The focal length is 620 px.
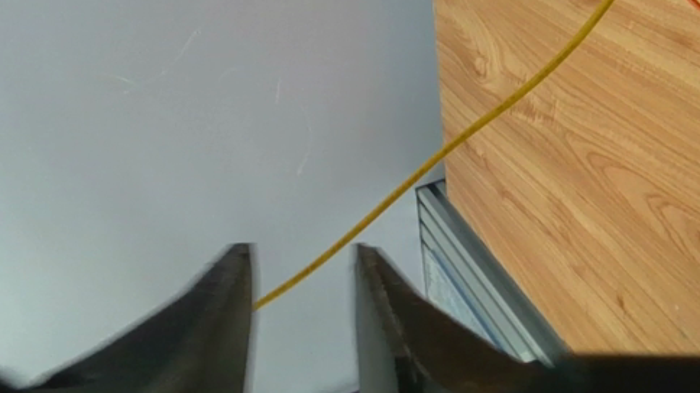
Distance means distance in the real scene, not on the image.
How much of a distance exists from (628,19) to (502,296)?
0.303 metres

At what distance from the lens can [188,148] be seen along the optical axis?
525mm

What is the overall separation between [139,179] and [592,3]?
15.14 inches

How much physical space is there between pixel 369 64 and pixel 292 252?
213 millimetres

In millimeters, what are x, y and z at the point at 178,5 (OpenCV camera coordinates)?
(-128, -143, 450)

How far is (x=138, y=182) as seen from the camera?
0.528 m

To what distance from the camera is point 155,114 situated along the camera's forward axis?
19.54 inches

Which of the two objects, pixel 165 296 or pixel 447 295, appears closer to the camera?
pixel 165 296

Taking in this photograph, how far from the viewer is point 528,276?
462 mm

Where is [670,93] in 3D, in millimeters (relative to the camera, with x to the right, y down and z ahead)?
(130, -43, 262)

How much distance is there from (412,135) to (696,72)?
36.1 cm

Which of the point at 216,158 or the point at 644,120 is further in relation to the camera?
the point at 216,158

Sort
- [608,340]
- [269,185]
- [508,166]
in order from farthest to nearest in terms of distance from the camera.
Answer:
[269,185]
[508,166]
[608,340]

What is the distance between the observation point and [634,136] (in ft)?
0.962

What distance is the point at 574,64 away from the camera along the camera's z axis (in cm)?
31.6

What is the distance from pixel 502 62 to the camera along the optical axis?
38.7 cm

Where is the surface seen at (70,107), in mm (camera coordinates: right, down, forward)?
(-219, -69, 468)

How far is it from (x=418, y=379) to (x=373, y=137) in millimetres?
528

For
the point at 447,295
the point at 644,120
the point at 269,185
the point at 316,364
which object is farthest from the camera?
the point at 316,364

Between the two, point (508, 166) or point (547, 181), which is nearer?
point (547, 181)

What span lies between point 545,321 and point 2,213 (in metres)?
0.441

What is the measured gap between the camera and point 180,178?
540 millimetres

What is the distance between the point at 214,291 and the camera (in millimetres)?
104
